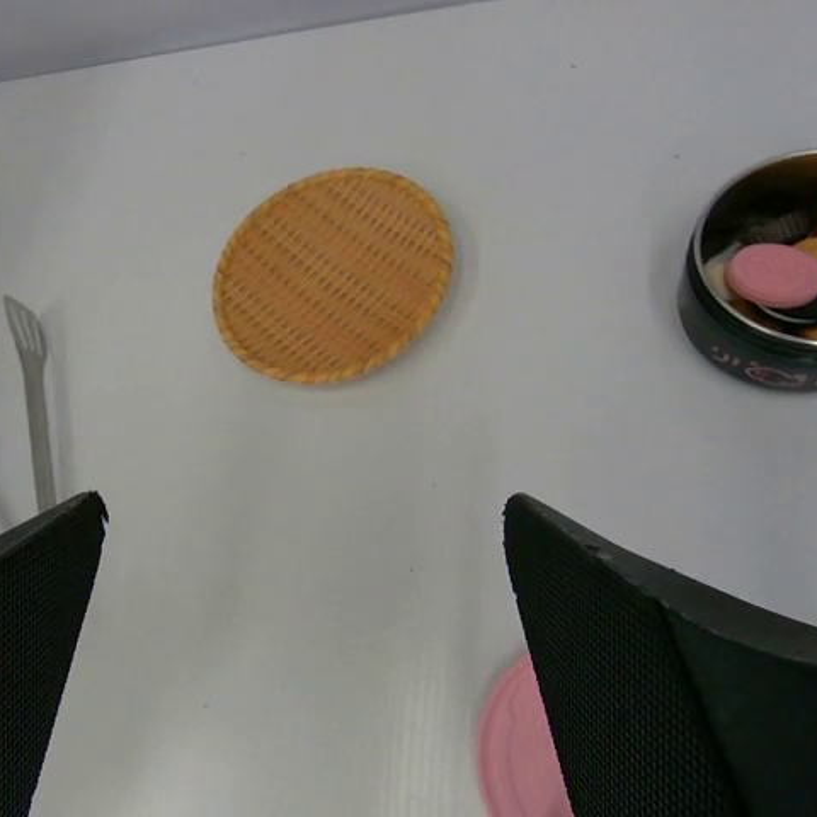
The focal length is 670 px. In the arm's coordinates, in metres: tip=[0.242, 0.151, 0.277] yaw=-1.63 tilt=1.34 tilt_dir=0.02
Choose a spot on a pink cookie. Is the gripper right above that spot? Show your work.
Pink cookie: at (778, 276)
Going straight down, the gripper lands at: (452, 644)
Gap right in the picture: about 0.191 m
Gap up in the picture: about 0.168 m
Picture right, in the arm's axes = (cos(yaw), sin(yaw)) = (cos(-1.63), sin(-1.63)) = (-0.059, -0.998)
Picture up, in the arm's axes = (-sin(yaw), cos(yaw)) = (0.998, -0.059)
Move = gap right * picture right + gap up * picture up = 0.191 * (-0.059, -0.998) + 0.168 * (0.998, -0.059) = (0.156, -0.201) m
Goal = tip + move = (0.242, 0.151) + (0.156, -0.201) = (0.398, -0.050) m
Distance to move = sqrt(0.156^2 + (-0.201)^2) = 0.254 m
Lined up (within 0.02 m)? 0.254 >= 0.02, so no
